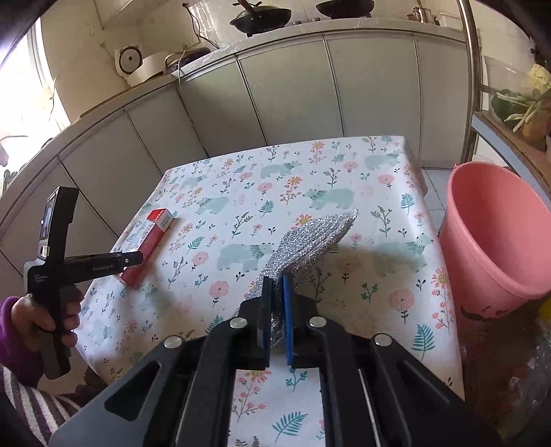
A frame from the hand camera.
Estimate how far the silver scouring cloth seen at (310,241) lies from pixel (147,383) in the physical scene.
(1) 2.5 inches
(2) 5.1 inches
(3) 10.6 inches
2
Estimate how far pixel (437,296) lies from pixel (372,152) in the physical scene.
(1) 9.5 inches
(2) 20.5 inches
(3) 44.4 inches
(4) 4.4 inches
1
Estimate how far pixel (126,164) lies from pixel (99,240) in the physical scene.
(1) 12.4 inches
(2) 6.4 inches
1
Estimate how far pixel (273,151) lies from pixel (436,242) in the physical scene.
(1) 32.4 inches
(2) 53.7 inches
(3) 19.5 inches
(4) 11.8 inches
4
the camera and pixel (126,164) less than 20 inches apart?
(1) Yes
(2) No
2
